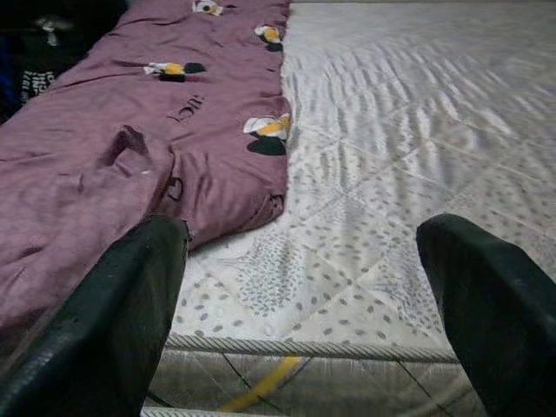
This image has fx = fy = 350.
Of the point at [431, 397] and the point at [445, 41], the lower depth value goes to the point at [431, 397].
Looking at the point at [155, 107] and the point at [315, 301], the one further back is the point at [155, 107].
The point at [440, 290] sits 3.6 in from the camera.
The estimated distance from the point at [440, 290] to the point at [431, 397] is 10.2 in.
